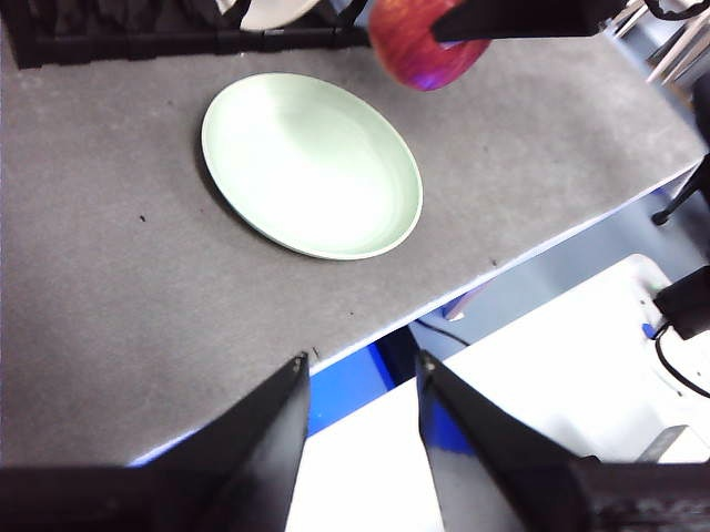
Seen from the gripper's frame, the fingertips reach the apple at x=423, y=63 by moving 39mm right, 80mm up and 241mm forward.
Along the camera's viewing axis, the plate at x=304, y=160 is 458mm out.
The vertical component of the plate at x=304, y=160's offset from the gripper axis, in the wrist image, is 2mm up.
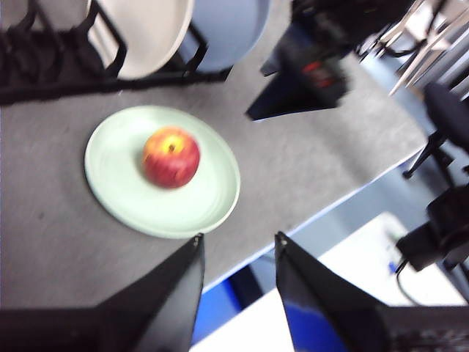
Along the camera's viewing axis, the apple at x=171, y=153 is 393mm out.
